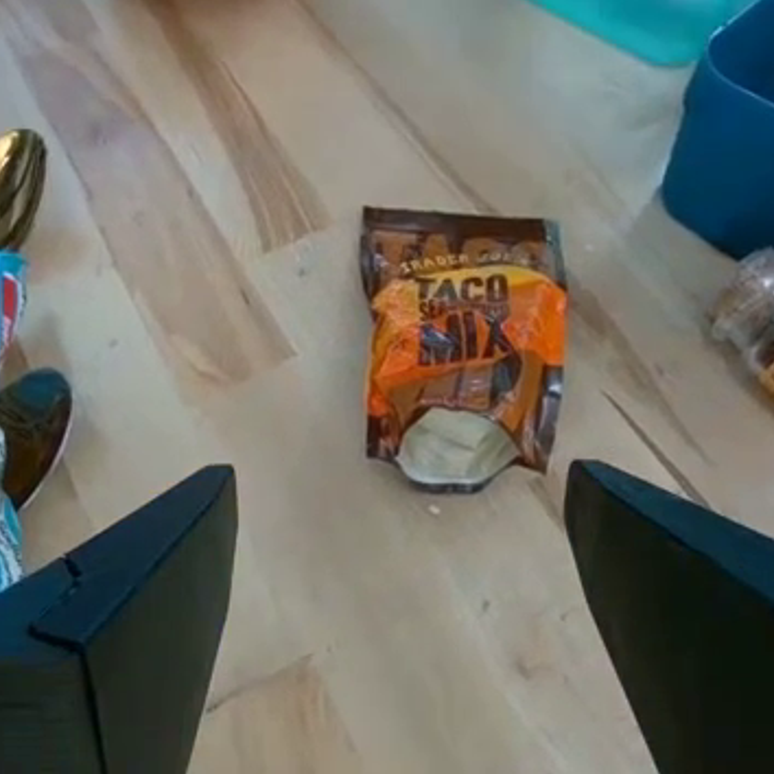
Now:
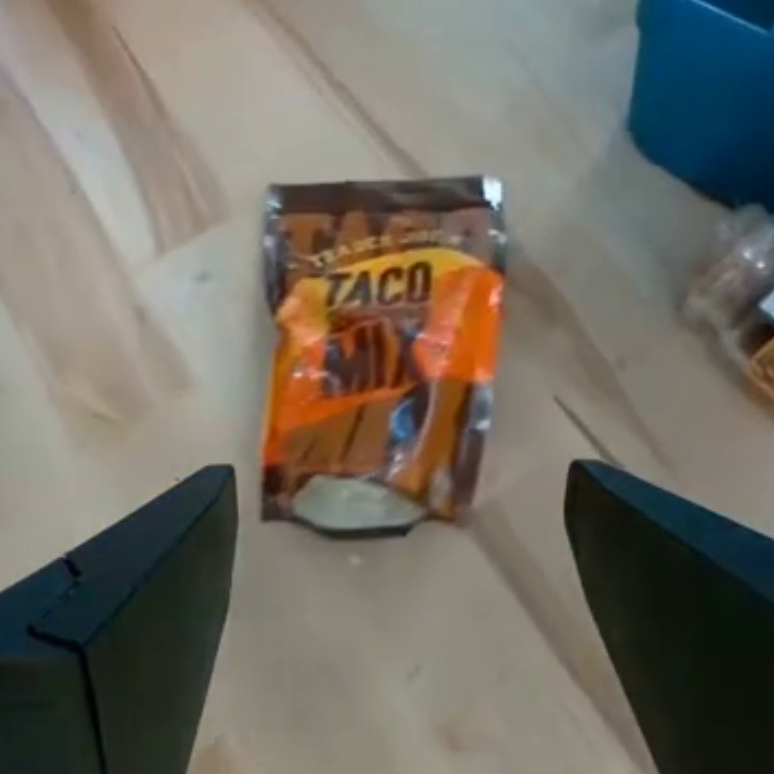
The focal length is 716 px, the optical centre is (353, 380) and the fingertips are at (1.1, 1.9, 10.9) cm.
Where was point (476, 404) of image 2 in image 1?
[552, 378]
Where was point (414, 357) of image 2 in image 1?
[503, 335]
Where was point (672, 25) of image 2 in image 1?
[712, 105]
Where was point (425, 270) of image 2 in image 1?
[501, 280]
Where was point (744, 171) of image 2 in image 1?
[759, 229]
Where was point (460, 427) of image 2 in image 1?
[541, 392]
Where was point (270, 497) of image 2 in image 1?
[375, 440]
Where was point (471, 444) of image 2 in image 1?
[550, 408]
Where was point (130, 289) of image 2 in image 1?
[236, 275]
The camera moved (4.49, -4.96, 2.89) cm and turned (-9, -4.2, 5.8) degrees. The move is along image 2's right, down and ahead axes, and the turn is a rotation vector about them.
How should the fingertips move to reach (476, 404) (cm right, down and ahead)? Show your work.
In image 1: (552, 378)
Lens distortion: small
With the camera's turn undone = (552, 378) rotated by (9, 4.2, -5.8) degrees = (606, 239)
Shift in y = 239 - 404 = -165 px
Pixels from centre = 239 - 380 = -141 px
Depth = (focal length × move down - pixels from centre × move ahead) / shift = (716 × (-4.96) - (-141) × 2.89) / (-165) = (-3551.36 - (-407.49)) / (-165) = -3143.87 / (-165) = 19.1 cm
Right of the camera = (x - centre x) × depth / focal length = (476 - 353) × 19.1 / 716 = 3.3 cm
Down from the camera = (y - centre y) × depth / focal length = (404 - 380) × 19.1 / 716 = 0.6 cm
From the fingertips = (right, down, depth) - fingertips = (3.3, 0.6, 19.1) - (1.1, 1.9, 10.9) = (2.2, -1.3, 8.2) cm
Is that point where the fingertips would close? no
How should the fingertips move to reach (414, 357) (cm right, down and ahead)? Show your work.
In image 1: (503, 335)
Lens distortion: small
With the camera's turn undone = (503, 335) rotated by (9, 4.2, -5.8) degrees = (552, 200)
Shift in y = 200 - 357 = -157 px
Pixels from centre = 200 - 380 = -180 px
Depth = (focal length × move down - pixels from centre × move ahead) / shift = (716 × (-4.96) - (-180) × 2.89) / (-157) = (-3551.36 - (-520.2)) / (-157) = -3031.16 / (-157) = 19.3 cm
Right of the camera = (x - centre x) × depth / focal length = (414 - 353) × 19.3 / 716 = 1.6 cm
Down from the camera = (y - centre y) × depth / focal length = (357 - 380) × 19.3 / 716 = -0.6 cm
From the fingertips = (right, down, depth) - fingertips = (1.6, -0.6, 19.3) - (1.1, 1.9, 10.9) = (0.5, -2.5, 8.4) cm
Is that point where the fingertips would close? no
